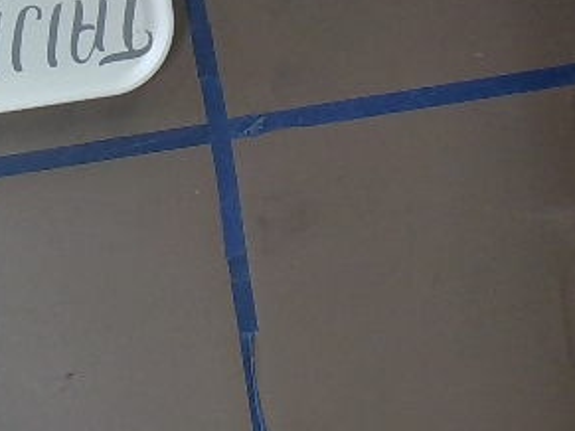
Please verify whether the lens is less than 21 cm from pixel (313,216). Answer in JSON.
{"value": false}

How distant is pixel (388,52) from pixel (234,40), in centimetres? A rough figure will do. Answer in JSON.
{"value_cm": 7}

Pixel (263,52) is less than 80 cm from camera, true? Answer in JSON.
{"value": true}

